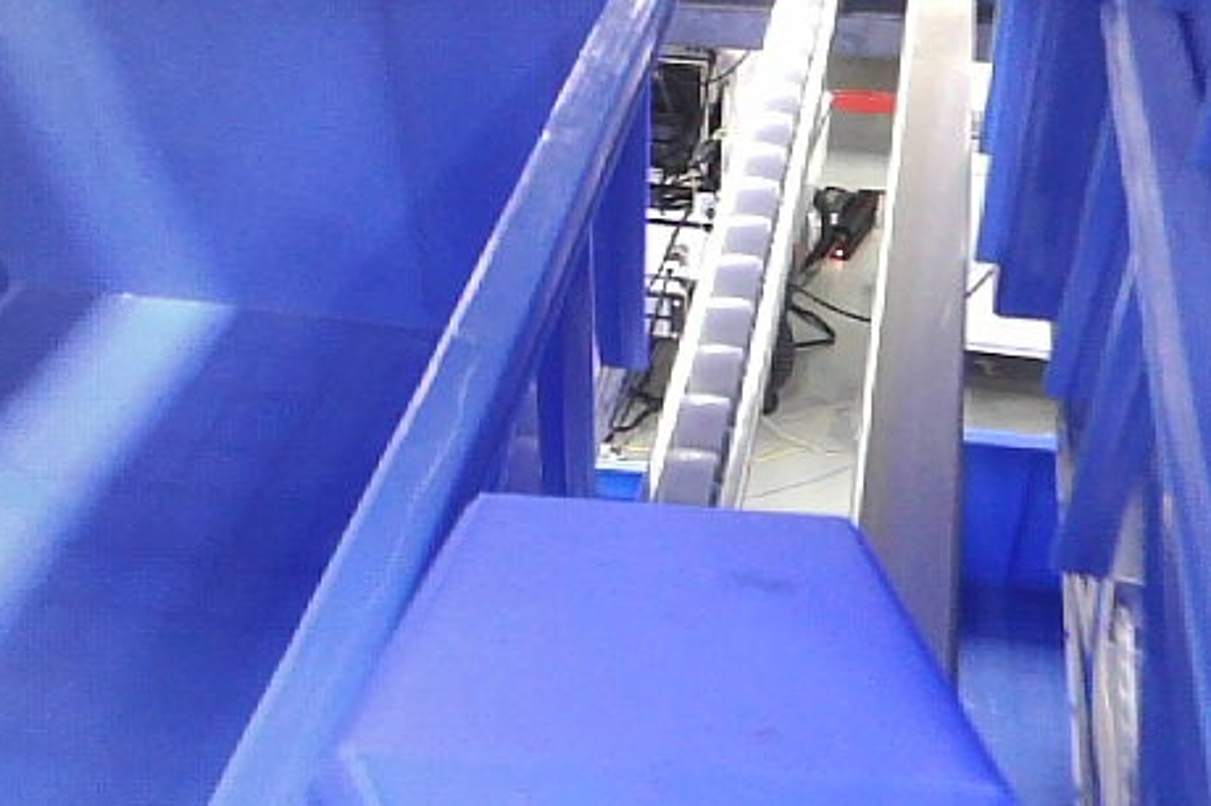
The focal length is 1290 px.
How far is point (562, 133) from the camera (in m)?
0.371
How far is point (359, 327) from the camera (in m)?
0.578
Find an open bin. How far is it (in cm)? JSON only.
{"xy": [82, 483], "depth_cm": 51.0}
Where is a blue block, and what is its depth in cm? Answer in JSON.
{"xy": [659, 670], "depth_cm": 10.2}
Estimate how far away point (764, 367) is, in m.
0.586
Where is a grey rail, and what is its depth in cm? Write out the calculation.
Location: (922, 272)
Edge pixels: (871, 312), (963, 316)
Span in the image = √((963 - 871)² + (316 - 312)²) = 92 px
Physical span ≈ 3.9 cm
Distance = focal length · physical span / span in the image = 1290 · 3.9 / 92 = 54.7 cm
